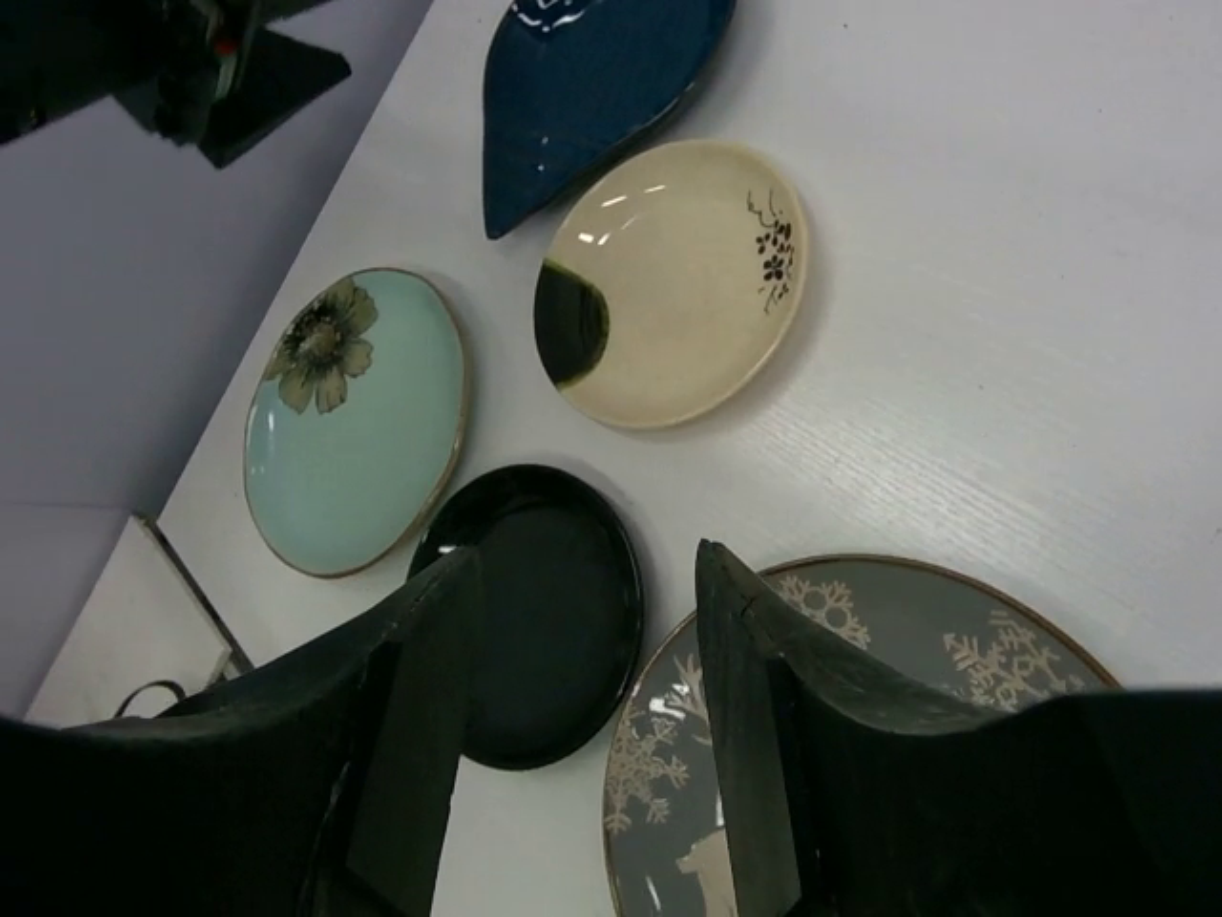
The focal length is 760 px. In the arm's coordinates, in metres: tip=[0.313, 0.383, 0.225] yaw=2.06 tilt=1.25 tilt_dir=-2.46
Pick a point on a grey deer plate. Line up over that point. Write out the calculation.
Grey deer plate: pixel (961, 639)
Spot straight below the gripper: (843, 640)
Error right in the picture ≈ 0.046 m
Error up in the picture ≈ -0.004 m
Picture right, in the arm's axes = (cos(yaw), sin(yaw)) = (cos(2.06), sin(2.06)) = (-0.470, 0.883)
Picture up, in the arm's axes = (-sin(yaw), cos(yaw)) = (-0.883, -0.470)
Move = error right · picture right + error up · picture up = 0.046 · (-0.470, 0.883) + (-0.004) · (-0.883, -0.470) = (-0.018, 0.042) m
New position = tip + move = (0.313, 0.383) + (-0.018, 0.042) = (0.295, 0.425) m
Distance to move = √((-0.018)² + 0.042²) = 0.046 m
Lined up already (within 0.02 m)? 0.046 ≥ 0.02, so no
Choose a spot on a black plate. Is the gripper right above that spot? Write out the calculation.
Black plate: pixel (562, 574)
Spot straight below the gripper: (843, 640)
Error right in the picture ≈ -0.133 m
Error up in the picture ≈ 0.039 m
Picture right, in the arm's axes = (cos(yaw), sin(yaw)) = (cos(2.06), sin(2.06)) = (-0.470, 0.883)
Picture up, in the arm's axes = (-sin(yaw), cos(yaw)) = (-0.883, -0.470)
Move = error right · picture right + error up · picture up = -0.133 · (-0.470, 0.883) + 0.039 · (-0.883, -0.470) = (0.028, -0.136) m
New position = tip + move = (0.313, 0.383) + (0.028, -0.136) = (0.341, 0.247) m
Distance to move = √(0.028² + (-0.136)²) = 0.139 m
Lined up (within 0.02 m)? 0.139 ≥ 0.02, so no
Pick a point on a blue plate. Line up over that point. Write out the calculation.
Blue plate: pixel (358, 411)
Spot straight below the gripper: (843, 640)
Error right in the picture ≈ -0.292 m
Error up in the picture ≈ 0.160 m
Picture right, in the arm's axes = (cos(yaw), sin(yaw)) = (cos(2.06), sin(2.06)) = (-0.470, 0.883)
Picture up, in the arm's axes = (-sin(yaw), cos(yaw)) = (-0.883, -0.470)
Move = error right · picture right + error up · picture up = -0.292 · (-0.470, 0.883) + 0.160 · (-0.883, -0.470) = (-0.004, -0.333) m
New position = tip + move = (0.313, 0.383) + (-0.004, -0.333) = (0.309, 0.050) m
Distance to move = √((-0.004)² + (-0.333)²) = 0.333 m
Lined up already (within 0.02 m)? 0.333 ≥ 0.02, so no
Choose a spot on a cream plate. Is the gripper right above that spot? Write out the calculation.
Cream plate: pixel (673, 277)
Spot straight below the gripper: (843, 640)
Error right in the picture ≈ -0.063 m
Error up in the picture ≈ 0.183 m
Picture right, in the arm's axes = (cos(yaw), sin(yaw)) = (cos(2.06), sin(2.06)) = (-0.470, 0.883)
Picture up, in the arm's axes = (-sin(yaw), cos(yaw)) = (-0.883, -0.470)
Move = error right · picture right + error up · picture up = -0.063 · (-0.470, 0.883) + 0.183 · (-0.883, -0.470) = (-0.132, -0.142) m
New position = tip + move = (0.313, 0.383) + (-0.132, -0.142) = (0.181, 0.241) m
Distance to move = √((-0.132)² + (-0.142)²) = 0.194 m
Lined up (within 0.02 m)? 0.194 ≥ 0.02, so no
